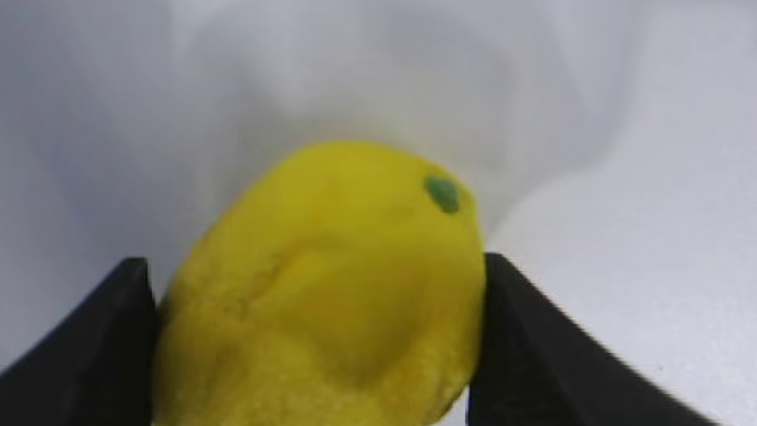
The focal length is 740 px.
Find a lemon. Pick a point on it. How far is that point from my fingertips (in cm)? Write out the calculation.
Where the fingertips would meet: at (309, 306), depth ≈ 12.1 cm
Lemon: at (321, 333), depth ≈ 10.1 cm
Forward = object depth - fingertip depth = 10.1 - 12.1 = -2.0 cm
Right of the fingertips ≈ 0.2 cm
Down from the fingertips ≈ -0.1 cm
Total distance = √(forward² + right² + down²) = √((-2.0)² + 0.2² + (-0.1)²) = 2.0 cm
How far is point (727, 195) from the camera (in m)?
0.12
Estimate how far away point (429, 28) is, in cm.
12.1
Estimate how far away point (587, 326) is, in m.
0.13
